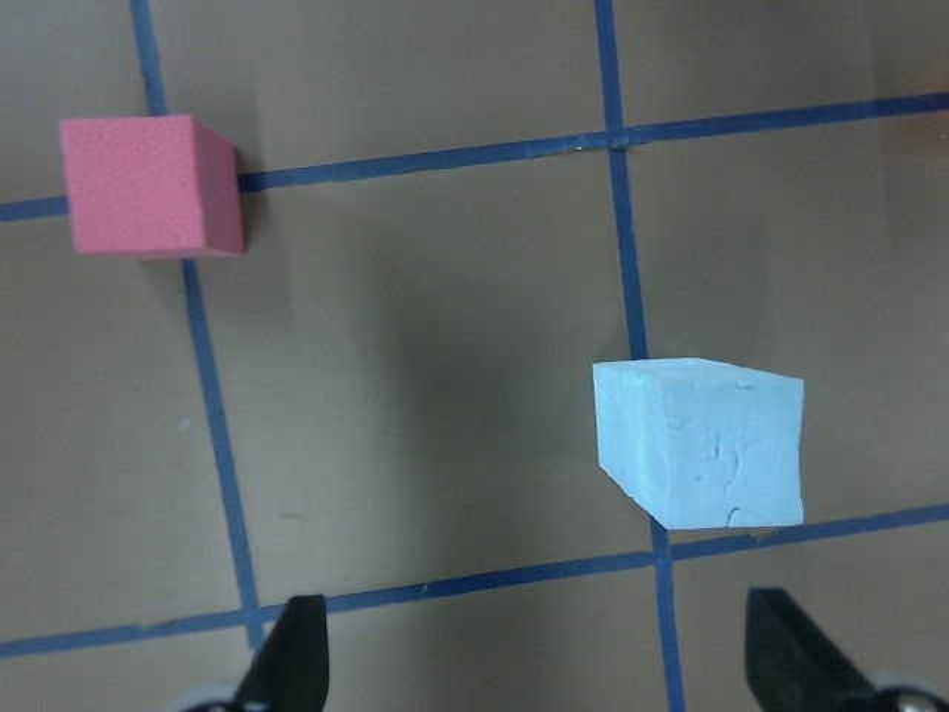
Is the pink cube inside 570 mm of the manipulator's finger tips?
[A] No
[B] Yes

B

